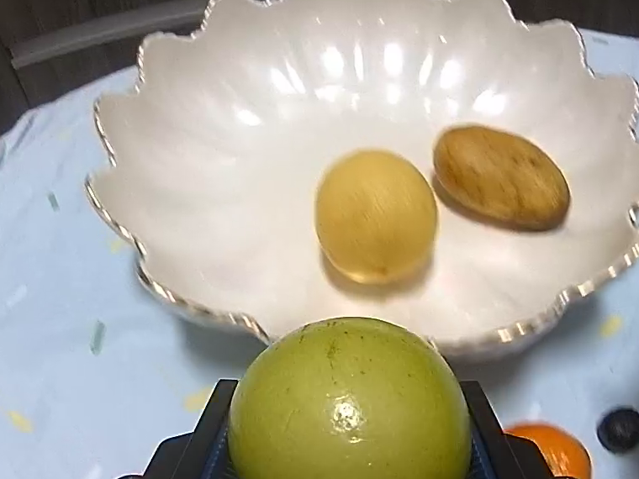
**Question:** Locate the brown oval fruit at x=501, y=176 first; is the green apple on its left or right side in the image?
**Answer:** left

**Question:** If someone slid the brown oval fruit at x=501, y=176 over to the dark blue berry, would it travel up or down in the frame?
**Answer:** down

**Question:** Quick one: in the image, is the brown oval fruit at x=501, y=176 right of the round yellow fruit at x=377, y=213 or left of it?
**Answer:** right

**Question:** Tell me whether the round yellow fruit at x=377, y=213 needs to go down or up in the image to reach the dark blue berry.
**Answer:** down

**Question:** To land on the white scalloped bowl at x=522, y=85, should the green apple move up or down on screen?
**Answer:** up

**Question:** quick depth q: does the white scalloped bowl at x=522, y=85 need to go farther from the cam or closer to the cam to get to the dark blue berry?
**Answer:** closer

